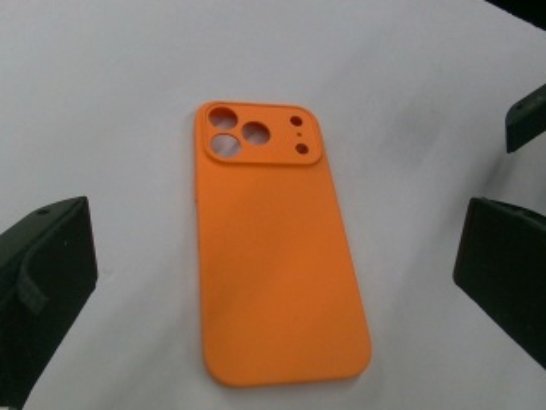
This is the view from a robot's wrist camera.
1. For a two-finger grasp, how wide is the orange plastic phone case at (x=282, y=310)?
7.3cm
